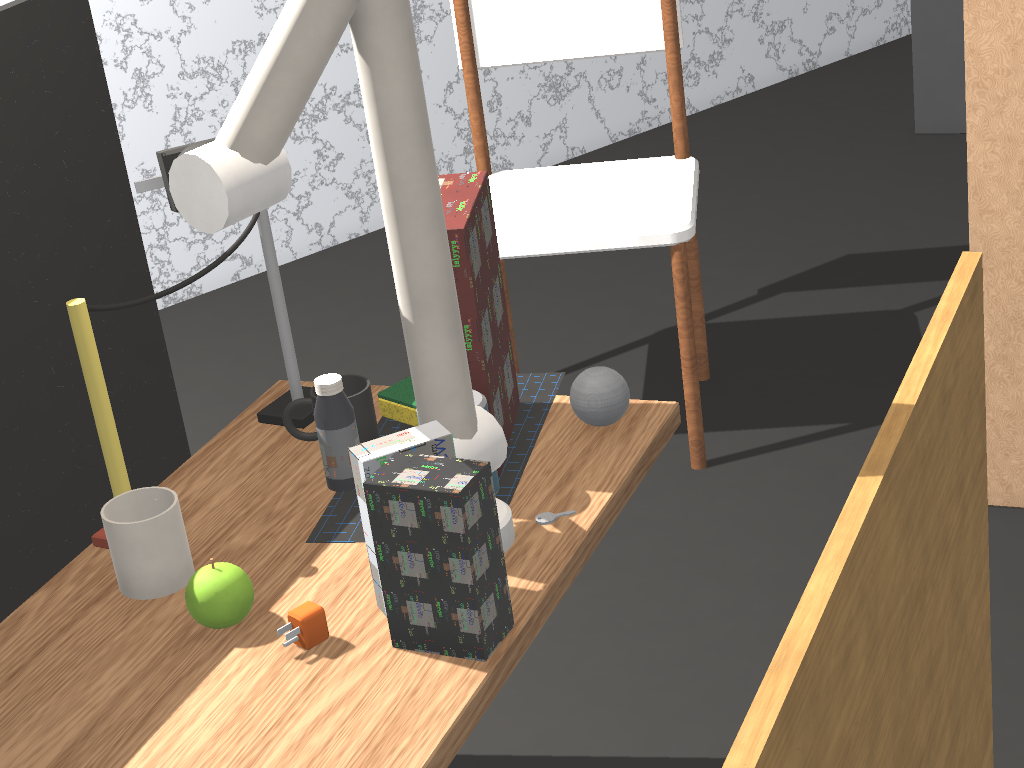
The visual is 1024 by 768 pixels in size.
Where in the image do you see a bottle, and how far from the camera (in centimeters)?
[335, 431], 192.3 centimeters

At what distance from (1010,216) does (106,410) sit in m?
1.502

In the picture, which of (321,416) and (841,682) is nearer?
(841,682)

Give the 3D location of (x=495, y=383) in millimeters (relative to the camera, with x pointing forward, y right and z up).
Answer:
(1945, -18, 1)

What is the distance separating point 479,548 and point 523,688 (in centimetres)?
111.3

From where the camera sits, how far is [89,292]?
216.9 cm

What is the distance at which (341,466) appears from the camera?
76.38 inches

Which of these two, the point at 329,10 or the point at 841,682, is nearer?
the point at 841,682

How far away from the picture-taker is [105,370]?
220.6 centimetres

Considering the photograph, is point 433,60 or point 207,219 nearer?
point 207,219

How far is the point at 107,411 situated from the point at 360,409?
293 mm

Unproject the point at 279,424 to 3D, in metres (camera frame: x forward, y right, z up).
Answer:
(2.130, -0.277, -0.048)

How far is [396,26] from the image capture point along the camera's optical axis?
5.156 feet

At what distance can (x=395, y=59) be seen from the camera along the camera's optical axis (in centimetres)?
158.0

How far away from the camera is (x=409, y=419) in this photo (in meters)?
2.080

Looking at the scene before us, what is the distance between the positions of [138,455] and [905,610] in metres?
1.096

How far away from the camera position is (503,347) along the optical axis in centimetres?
201.5

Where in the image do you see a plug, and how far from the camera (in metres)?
(305, 626), 1.652 metres

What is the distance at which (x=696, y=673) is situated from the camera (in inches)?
103.50
